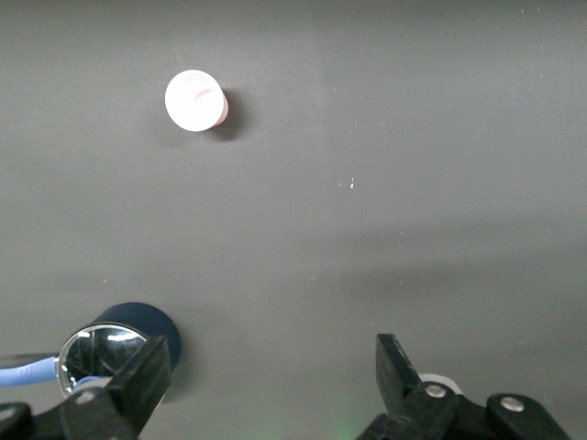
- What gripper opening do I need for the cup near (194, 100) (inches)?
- 3.0 inches
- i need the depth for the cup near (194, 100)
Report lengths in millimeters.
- 481 millimeters
